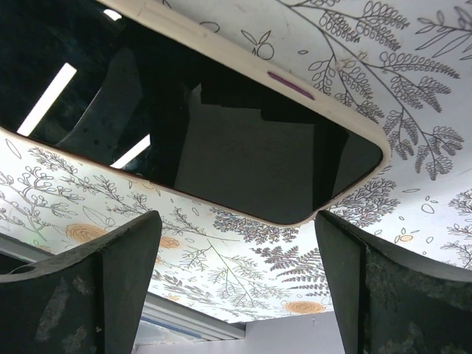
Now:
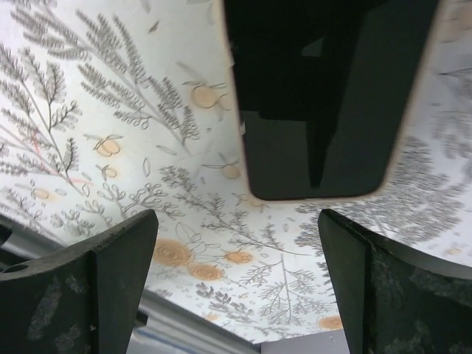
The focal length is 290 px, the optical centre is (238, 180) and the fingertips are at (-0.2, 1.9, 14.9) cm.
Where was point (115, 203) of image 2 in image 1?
[9, 187]
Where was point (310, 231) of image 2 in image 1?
[225, 216]
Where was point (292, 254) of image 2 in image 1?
[218, 239]
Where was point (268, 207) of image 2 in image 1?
[161, 190]
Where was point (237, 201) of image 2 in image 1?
[128, 183]
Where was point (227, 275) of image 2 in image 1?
[164, 259]
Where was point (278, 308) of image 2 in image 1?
[234, 292]
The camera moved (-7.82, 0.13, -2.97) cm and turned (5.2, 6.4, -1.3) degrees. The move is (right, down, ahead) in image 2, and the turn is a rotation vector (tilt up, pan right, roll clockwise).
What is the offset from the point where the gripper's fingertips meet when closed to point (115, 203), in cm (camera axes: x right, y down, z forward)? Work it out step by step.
In image 1: (9, 187)
Lens distortion: small
Without the rotation = (9, 187) rotated by (-5.2, -6.4, 1.3) degrees = (-51, 209)
Disparity in x = -51 − 115 = -166 px
Pixels from centre = -51 − 238 = -289 px
Depth = (focal length × move right − pixels from centre × move ahead) / disparity = (290 × (-7.82) − (-289) × (-2.97)) / (-166) = (-2267.8 − 858.33) / (-166) = -3126.13 / (-166) = 18.8 cm
Right of the camera = (x − centre x) × depth / focal length = (115 − 238) × 18.8 / 290 = -8.0 cm
Down from the camera = (y − centre y) × depth / focal length = (203 − 180) × 18.8 / 290 = 1.5 cm
Offset = (right, down, depth) − fingertips = (-8.0, 1.5, 18.8) − (-0.2, 1.9, 14.9) = (-7.8, -0.4, 3.9) cm
If I closed now, would that point be between the fingertips? no
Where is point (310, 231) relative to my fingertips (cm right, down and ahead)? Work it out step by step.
In image 1: (225, 216)
Lens distortion: small
Without the rotation = (225, 216) rotated by (-5.2, -6.4, 1.3) degrees = (191, 243)
Disparity in x = 191 − 310 = -119 px
Pixels from centre = 191 − 238 = -47 px
Depth = (focal length × move right − pixels from centre × move ahead) / disparity = (290 × (-7.82) − (-47) × (-2.97)) / (-119) = (-2267.8 − 139.59) / (-119) = -2407.39 / (-119) = 20.2 cm
Right of the camera = (x − centre x) × depth / focal length = (310 − 238) × 20.2 / 290 = 5.0 cm
Down from the camera = (y − centre y) × depth / focal length = (231 − 180) × 20.2 / 290 = 3.6 cm
Offset = (right, down, depth) − fingertips = (5.0, 3.6, 20.2) − (-0.2, 1.9, 14.9) = (5.2, 1.7, 5.3) cm
If I closed now, would that point be between the fingertips? no
